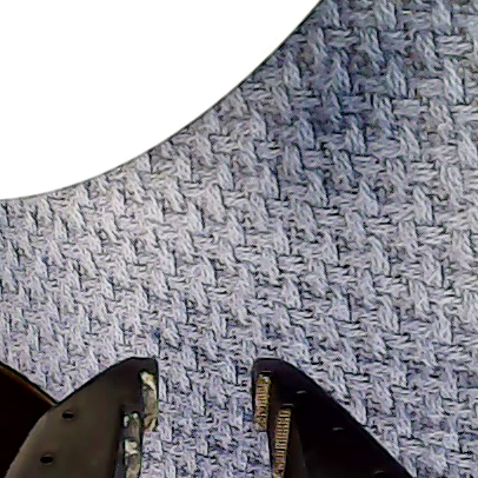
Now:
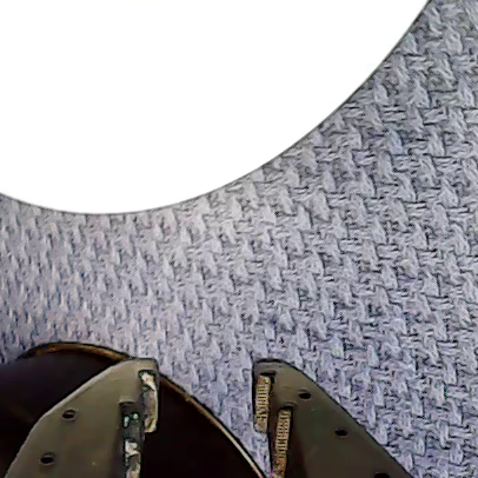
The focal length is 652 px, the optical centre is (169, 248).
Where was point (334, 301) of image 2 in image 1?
[227, 318]
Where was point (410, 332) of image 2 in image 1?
[313, 360]
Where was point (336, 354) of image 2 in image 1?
[227, 379]
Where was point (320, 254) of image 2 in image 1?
[212, 262]
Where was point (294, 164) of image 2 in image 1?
[186, 153]
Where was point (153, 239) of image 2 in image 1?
[25, 231]
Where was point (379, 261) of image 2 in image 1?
[280, 275]
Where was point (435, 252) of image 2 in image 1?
[346, 269]
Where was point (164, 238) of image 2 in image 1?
[37, 230]
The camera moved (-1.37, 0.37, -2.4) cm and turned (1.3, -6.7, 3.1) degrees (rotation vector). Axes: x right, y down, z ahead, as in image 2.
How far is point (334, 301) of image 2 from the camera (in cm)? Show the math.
Same point in image 1: (227, 318)
Lens distortion: too large to triangulate
Depth by eye ≈ 17.3 cm
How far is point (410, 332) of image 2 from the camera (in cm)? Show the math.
Same point in image 1: (313, 360)
Lens distortion: too large to triangulate
Depth by eye ≈ 16.1 cm
